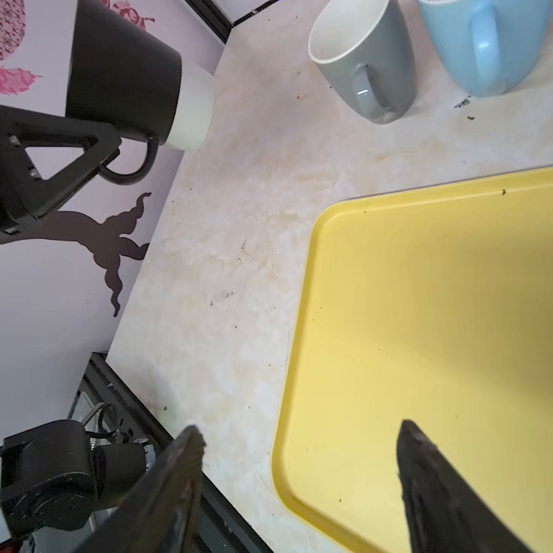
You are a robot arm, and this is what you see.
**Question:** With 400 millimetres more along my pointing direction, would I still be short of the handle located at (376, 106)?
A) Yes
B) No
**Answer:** B

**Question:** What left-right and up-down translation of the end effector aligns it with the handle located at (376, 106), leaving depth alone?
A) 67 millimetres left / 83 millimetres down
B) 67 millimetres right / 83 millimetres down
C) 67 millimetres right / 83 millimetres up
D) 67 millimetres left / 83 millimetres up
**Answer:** C

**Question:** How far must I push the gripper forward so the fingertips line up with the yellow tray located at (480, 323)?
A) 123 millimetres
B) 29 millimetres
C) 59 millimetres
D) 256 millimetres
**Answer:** A

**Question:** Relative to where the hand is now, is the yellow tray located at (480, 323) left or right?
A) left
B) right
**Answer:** B

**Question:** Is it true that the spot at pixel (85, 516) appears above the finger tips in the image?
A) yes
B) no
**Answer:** B

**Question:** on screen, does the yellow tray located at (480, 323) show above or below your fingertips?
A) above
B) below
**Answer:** A

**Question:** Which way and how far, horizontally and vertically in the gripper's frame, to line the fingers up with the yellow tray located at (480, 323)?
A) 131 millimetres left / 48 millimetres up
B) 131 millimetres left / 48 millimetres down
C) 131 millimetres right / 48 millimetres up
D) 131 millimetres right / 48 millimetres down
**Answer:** D

